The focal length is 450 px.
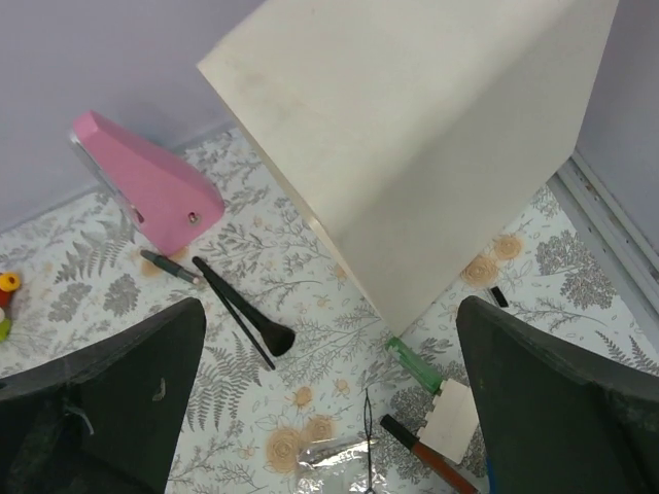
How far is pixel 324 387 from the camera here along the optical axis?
0.476 m

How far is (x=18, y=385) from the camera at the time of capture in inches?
3.04

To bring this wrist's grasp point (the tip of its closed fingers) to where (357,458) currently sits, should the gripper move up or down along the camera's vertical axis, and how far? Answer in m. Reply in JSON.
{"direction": "down", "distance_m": 0.189}

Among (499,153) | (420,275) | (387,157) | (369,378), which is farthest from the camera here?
(369,378)

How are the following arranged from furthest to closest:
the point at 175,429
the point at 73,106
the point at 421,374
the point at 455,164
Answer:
1. the point at 73,106
2. the point at 421,374
3. the point at 455,164
4. the point at 175,429

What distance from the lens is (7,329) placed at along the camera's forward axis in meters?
0.639

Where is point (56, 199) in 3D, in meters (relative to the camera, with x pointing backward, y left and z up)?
(-0.732, 0.451, 0.079)

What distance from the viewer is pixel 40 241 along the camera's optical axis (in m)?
0.707

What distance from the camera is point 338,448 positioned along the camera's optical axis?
44.5cm

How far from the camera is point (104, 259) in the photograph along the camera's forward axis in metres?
0.650

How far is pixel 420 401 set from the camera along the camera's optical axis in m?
0.442

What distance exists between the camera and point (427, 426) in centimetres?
40.2

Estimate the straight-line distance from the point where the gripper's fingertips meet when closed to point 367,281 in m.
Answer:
0.179

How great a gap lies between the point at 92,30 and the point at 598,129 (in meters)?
0.611

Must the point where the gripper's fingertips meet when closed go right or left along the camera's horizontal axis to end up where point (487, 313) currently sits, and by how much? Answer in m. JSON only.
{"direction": "right", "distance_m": 0.044}

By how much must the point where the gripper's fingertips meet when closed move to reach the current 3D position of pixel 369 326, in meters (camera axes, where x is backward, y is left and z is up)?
(-0.342, -0.043, -0.068)

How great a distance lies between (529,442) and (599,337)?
1.290 feet

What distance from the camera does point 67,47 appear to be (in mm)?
549

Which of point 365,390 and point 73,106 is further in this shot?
point 73,106

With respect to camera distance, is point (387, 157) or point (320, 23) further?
point (320, 23)

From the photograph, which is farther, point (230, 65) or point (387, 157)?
point (230, 65)

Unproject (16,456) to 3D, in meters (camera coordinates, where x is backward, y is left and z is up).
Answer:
(-0.062, 0.044, -0.029)

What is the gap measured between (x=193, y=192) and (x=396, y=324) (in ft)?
1.024

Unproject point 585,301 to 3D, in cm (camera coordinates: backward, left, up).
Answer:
(-43.8, -25.5, -5.4)

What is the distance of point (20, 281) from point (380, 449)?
59.8cm

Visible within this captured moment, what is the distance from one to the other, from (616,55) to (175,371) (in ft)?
1.617

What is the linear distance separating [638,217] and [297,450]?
454mm
